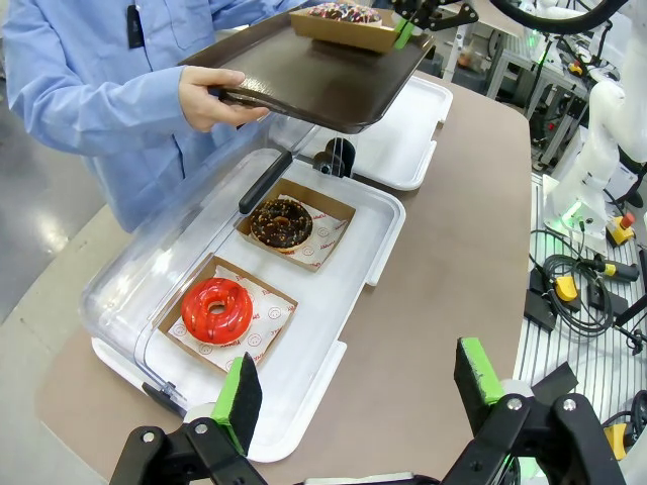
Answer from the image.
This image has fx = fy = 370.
Question: Compute the depth of the spot at pixel 456,140 in camera coordinates.
Answer: The spot at pixel 456,140 appears at a camera distance of 779mm.

Question: Give me the depth of the red donut at 215,310.
Answer: The camera's distance to the red donut at 215,310 comes out to 451mm.

Question: What distance separates the chocolate donut at 282,221 from the camera?
Answer: The chocolate donut at 282,221 lies at roughly 544mm from the camera.

Question: Guess how far the spot at pixel 583,341 is from the lens.
Answer: The image puts the spot at pixel 583,341 at a depth of 673mm.

Question: What is the range offset of the spot at pixel 127,179 behind the spot at pixel 167,446?
Answer: The spot at pixel 127,179 is more remote from the camera than the spot at pixel 167,446 by 500mm.

Question: Which is further off, the spot at pixel 398,299 or the spot at pixel 554,367?
Answer: Depth comparison of the spot at pixel 398,299 and the spot at pixel 554,367: the farther is the spot at pixel 554,367.

Question: Report the depth value at the spot at pixel 311,144.
Answer: In camera coordinates, the spot at pixel 311,144 has a depth of 689mm.

